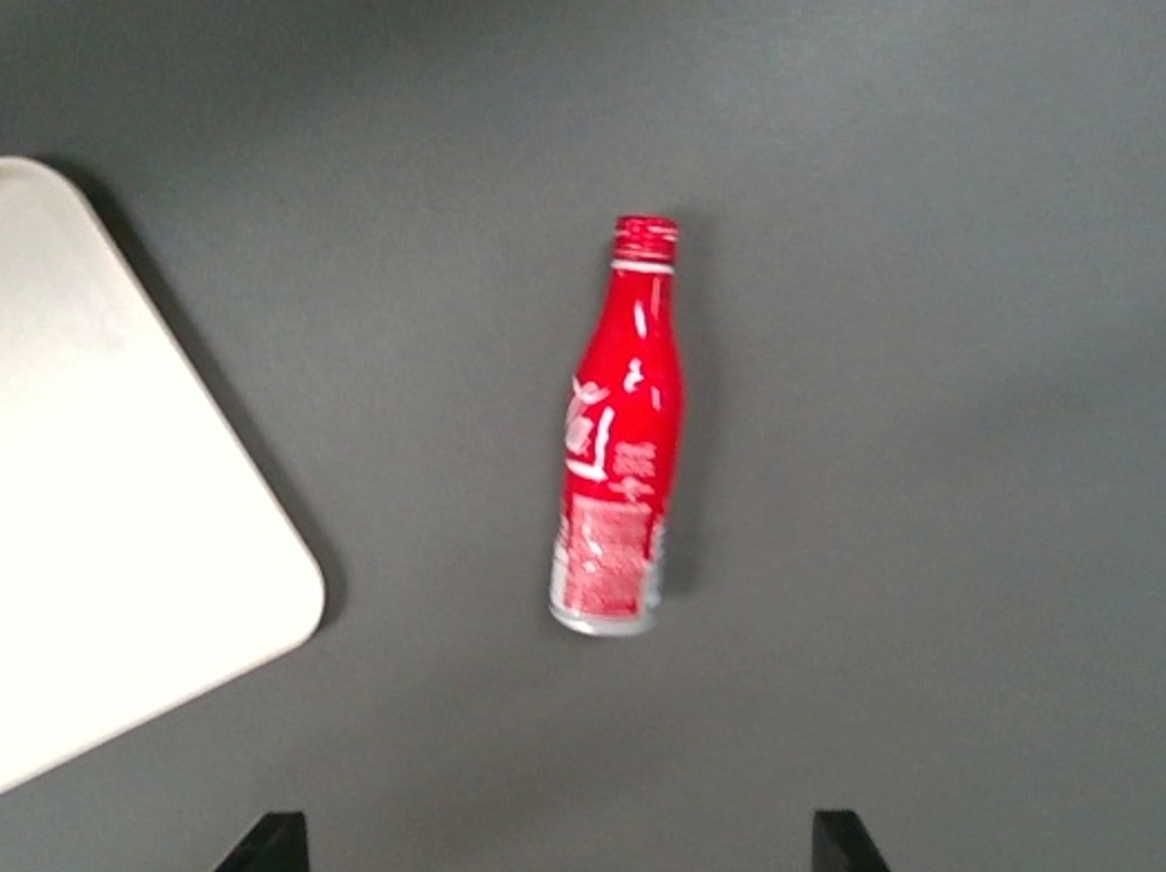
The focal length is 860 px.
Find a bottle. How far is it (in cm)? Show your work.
Location: (627, 389)
Endpoints: (596, 635), (649, 217)
Size in pixels = √((649 - 596)² + (635 - 217)²) = 421 px
Actual size ≈ 18.7 cm
Distance = focal length · actual size / size in pixels = 860 · 18.7 / 421 = 38.2 cm
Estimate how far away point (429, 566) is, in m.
0.446
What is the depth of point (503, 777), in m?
0.478
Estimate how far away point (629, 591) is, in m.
0.395
